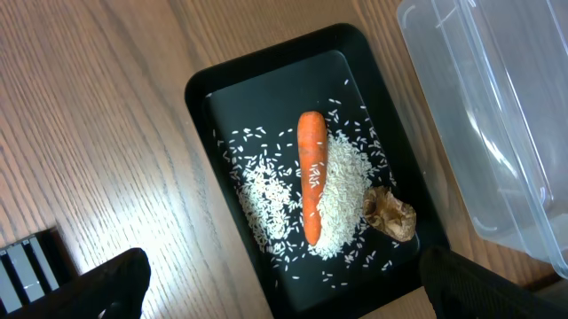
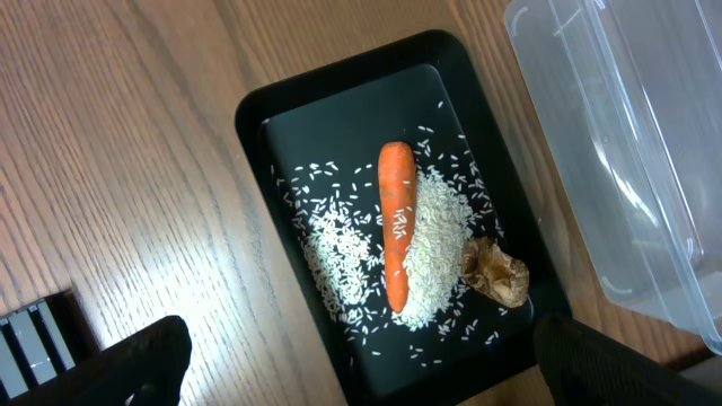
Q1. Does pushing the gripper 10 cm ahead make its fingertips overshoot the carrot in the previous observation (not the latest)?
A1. no

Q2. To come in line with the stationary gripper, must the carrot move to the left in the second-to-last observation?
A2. yes

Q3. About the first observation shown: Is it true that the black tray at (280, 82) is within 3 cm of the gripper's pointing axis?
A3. yes

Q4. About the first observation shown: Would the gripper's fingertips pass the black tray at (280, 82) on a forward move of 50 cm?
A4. yes

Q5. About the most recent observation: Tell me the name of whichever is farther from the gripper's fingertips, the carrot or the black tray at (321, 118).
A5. the black tray

